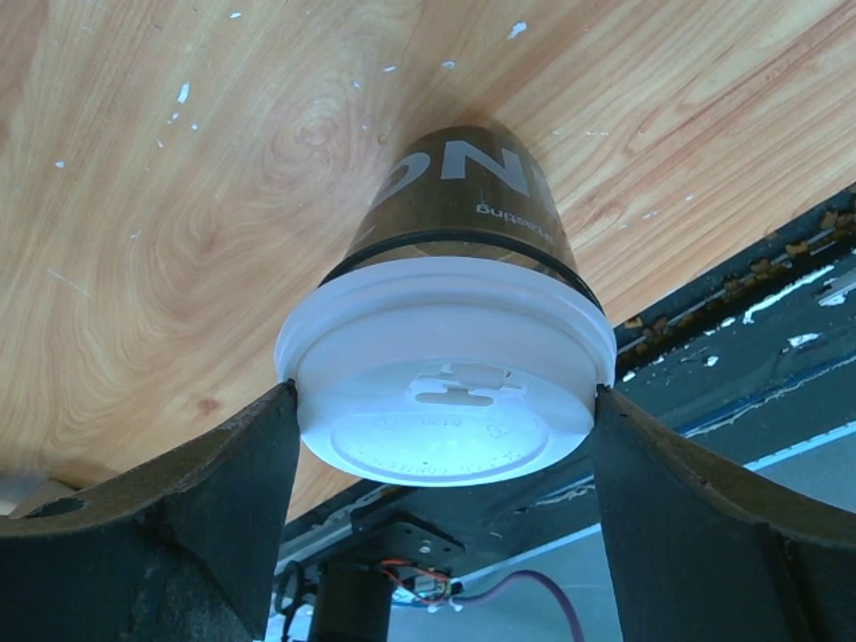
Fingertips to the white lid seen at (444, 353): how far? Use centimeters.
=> 3.3 cm
